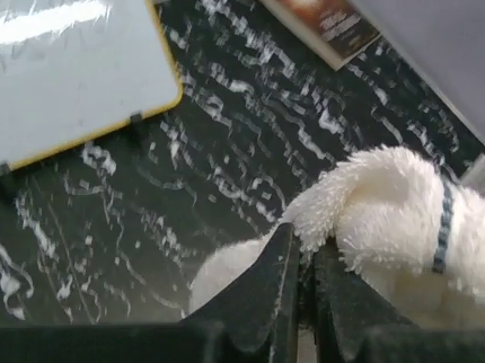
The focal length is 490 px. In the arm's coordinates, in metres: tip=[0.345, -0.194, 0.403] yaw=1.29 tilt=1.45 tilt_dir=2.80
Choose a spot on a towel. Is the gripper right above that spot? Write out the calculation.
Towel: pixel (472, 268)
Going straight down, the gripper lands at: (306, 233)
Gap right in the image ~ 0.022 m
Gap up in the image ~ -0.024 m
Image right, in the arm's axes = (cos(yaw), sin(yaw)) = (cos(1.29), sin(1.29)) = (0.277, 0.961)
Image up, in the arm's axes = (-sin(yaw), cos(yaw)) = (-0.961, 0.277)
Move = gap right * image right + gap up * image up = 0.022 * (0.277, 0.961) + (-0.024) * (-0.961, 0.277) = (0.029, 0.014) m
Target = tip + move = (0.345, -0.194) + (0.029, 0.014) = (0.374, -0.180) m
Length of the move = sqrt(0.029**2 + 0.014**2) = 0.032 m
Lined up (within 0.02 m)? 0.032 >= 0.02, so no
